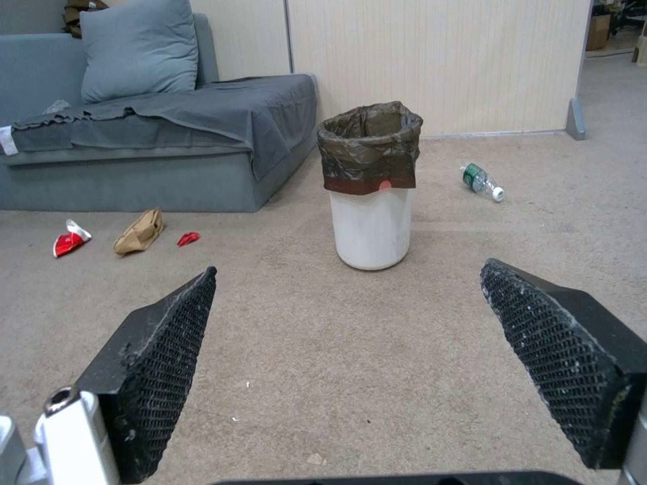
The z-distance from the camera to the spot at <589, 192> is 952 mm.
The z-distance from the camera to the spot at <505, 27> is 1324 mm.
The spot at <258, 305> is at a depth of 716 mm.
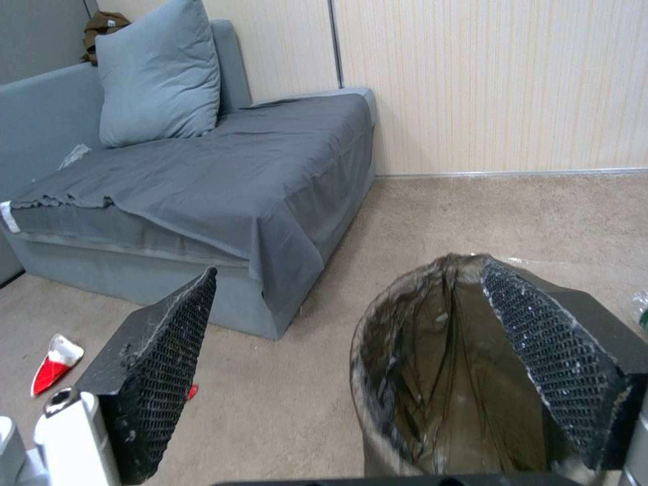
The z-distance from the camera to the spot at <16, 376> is 868 mm.
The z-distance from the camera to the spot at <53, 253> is 1122 mm.
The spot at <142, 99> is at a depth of 1206 mm.
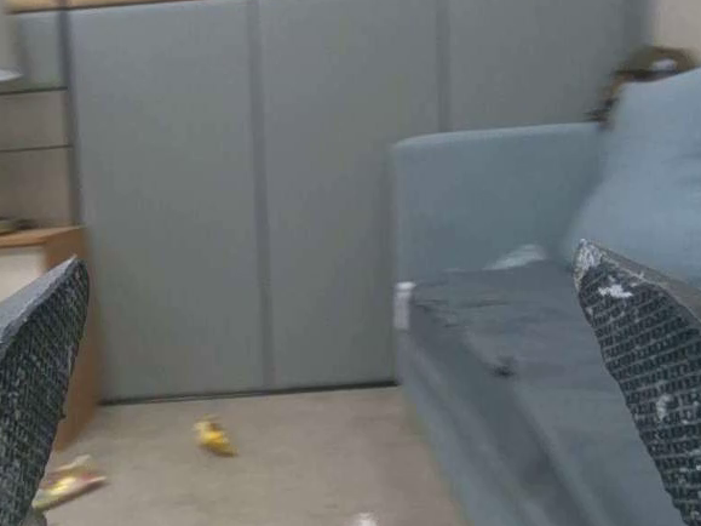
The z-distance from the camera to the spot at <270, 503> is 1169 mm.
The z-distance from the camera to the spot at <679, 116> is 1061 mm.
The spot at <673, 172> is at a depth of 1044 mm.
